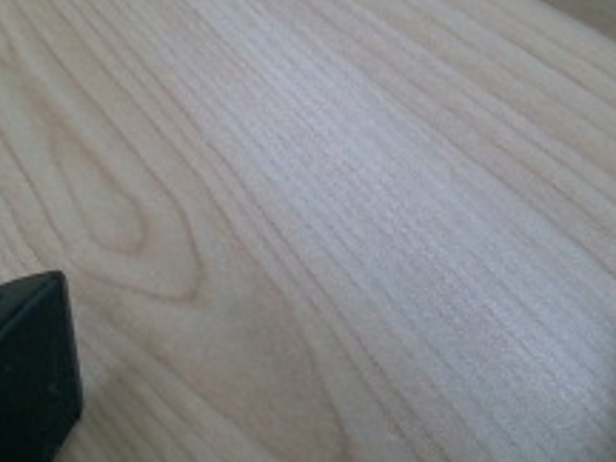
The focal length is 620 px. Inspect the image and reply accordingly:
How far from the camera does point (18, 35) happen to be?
0.133 m

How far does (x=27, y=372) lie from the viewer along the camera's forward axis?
0.068 metres

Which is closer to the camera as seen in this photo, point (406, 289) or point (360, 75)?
point (406, 289)

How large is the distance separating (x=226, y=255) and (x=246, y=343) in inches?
0.65

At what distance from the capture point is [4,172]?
0.383ft

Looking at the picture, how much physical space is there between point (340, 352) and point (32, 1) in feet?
0.339

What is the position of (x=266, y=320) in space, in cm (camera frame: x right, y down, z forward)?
(-0.7, 1.5, 10.2)

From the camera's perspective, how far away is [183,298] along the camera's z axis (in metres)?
0.104

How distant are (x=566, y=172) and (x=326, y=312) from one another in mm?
53

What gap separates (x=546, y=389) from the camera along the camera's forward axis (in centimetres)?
9.6

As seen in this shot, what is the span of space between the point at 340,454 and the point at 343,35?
85 mm

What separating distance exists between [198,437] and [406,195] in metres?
0.055

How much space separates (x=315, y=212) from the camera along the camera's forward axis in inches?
4.39

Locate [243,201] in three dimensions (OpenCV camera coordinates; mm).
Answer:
(-11, -5, 113)

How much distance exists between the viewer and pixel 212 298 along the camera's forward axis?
104mm

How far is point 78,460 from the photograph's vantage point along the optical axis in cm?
9.2

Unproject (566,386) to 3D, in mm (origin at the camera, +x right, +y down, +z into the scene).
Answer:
(41, 24, 96)

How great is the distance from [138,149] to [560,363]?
84 millimetres

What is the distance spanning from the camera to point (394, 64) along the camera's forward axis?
0.419ft

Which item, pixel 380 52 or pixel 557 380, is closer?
pixel 557 380

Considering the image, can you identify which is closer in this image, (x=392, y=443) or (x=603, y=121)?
(x=392, y=443)
